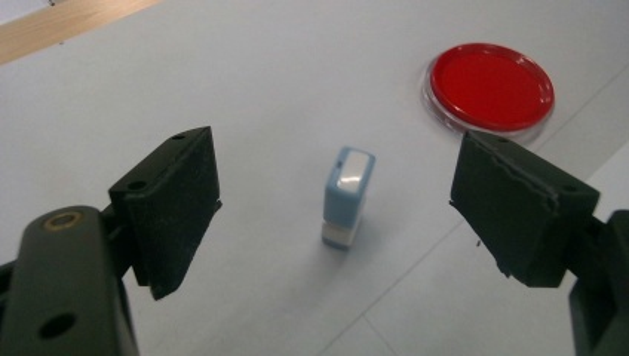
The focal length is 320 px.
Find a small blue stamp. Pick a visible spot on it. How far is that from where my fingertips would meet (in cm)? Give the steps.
Where the fingertips would meet: at (328, 164), depth ≈ 10.8 cm
Small blue stamp: at (346, 195), depth ≈ 12.0 cm
Forward = object depth - fingertip depth = 12.0 - 10.8 = 1.2 cm
Right of the fingertips ≈ 0.7 cm
Down from the fingertips ≈ 1.1 cm
Total distance = √(forward² + right² + down²) = √(1.2² + 0.7² + 1.1²) = 1.8 cm
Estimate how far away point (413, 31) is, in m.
0.252
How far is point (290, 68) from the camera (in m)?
0.232
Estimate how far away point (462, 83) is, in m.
0.208
